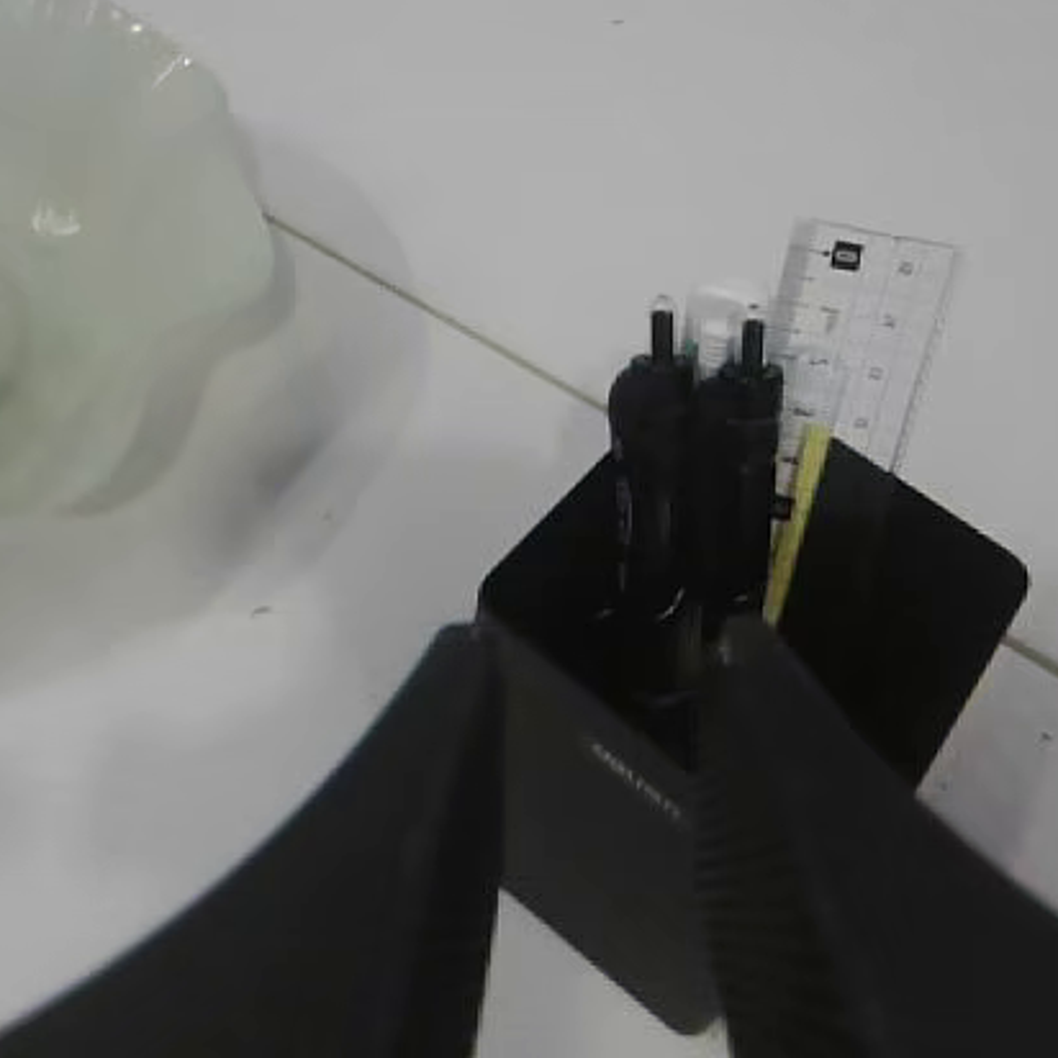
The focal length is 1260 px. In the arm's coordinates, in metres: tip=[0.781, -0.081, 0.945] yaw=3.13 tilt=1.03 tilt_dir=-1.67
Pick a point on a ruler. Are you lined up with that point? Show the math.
Ruler: pixel (861, 340)
Going straight down, the gripper lands at: (452, 988)
Error right in the image ≈ 0.059 m
Error up in the image ≈ 0.088 m
Image right, in the arm's axes = (cos(yaw), sin(yaw)) = (cos(3.13), sin(3.13)) = (-1.000, 0.012)
Image up, in the arm's axes = (-sin(yaw), cos(yaw)) = (-0.012, -1.000)
Move = error right × image right + error up × image up = 0.059 × (-1.000, 0.012) + 0.088 × (-0.012, -1.000) = (-0.060, -0.087) m
Goal = tip + move = (0.781, -0.081) + (-0.060, -0.087) = (0.721, -0.168) m
Distance to move = √((-0.060)² + (-0.087)²) = 0.106 m
Lined up (within 0.02 m)? 0.106 ≥ 0.02, so no
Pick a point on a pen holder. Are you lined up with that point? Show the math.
Pen holder: pixel (599, 815)
Going straight down, the gripper lands at: (452, 988)
Error right in the image ≈ 0.020 m
Error up in the image ≈ 0.017 m
Image right, in the arm's axes = (cos(yaw), sin(yaw)) = (cos(3.13), sin(3.13)) = (-1.000, 0.012)
Image up, in the arm's axes = (-sin(yaw), cos(yaw)) = (-0.012, -1.000)
Move = error right × image right + error up × image up = 0.020 × (-1.000, 0.012) + 0.017 × (-0.012, -1.000) = (-0.020, -0.017) m
Goal = tip + move = (0.781, -0.081) + (-0.020, -0.017) = (0.761, -0.098) m
Distance to move = √((-0.020)² + (-0.017)²) = 0.026 m
Lined up (within 0.02 m)? 0.026 ≥ 0.02, so no
